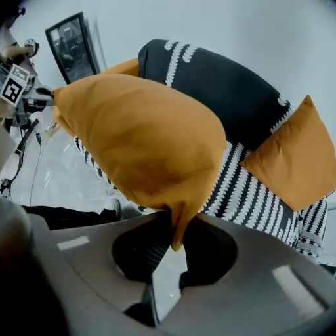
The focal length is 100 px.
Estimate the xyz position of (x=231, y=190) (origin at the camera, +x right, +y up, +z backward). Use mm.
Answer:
(251, -93, -346)

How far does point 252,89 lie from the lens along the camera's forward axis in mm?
250

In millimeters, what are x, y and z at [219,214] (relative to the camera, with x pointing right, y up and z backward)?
(184, -171, -315)

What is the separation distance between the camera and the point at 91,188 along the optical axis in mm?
603

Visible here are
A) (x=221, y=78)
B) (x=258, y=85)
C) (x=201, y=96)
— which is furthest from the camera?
(x=201, y=96)

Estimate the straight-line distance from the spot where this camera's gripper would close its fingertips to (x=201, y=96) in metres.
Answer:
0.527

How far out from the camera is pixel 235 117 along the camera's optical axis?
379 mm

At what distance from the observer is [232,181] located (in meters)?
0.360

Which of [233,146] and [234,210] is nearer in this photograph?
[234,210]

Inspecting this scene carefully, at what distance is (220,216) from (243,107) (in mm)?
469

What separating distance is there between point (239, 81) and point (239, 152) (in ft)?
1.067

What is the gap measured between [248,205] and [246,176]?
128mm

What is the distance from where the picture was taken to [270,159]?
258 millimetres

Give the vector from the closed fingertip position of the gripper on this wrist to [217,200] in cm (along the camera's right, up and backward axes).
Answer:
(17.6, -7.1, -23.0)

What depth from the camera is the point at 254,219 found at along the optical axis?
295 mm

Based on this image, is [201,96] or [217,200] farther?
[201,96]

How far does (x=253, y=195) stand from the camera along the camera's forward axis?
1.082ft

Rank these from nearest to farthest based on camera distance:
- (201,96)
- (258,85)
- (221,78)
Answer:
(258,85)
(221,78)
(201,96)

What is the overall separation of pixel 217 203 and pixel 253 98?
0.463 m

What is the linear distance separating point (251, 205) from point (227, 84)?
52.6 centimetres

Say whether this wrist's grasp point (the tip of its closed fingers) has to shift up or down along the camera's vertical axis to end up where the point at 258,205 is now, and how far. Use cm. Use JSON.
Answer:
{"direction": "down", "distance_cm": 11.5}

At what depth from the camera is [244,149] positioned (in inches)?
16.62

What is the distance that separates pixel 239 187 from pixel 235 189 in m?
0.023

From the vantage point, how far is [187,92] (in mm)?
437

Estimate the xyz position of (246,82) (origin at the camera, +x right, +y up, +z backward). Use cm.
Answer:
(30.5, 34.9, -24.8)

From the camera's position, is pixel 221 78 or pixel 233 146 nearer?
pixel 221 78
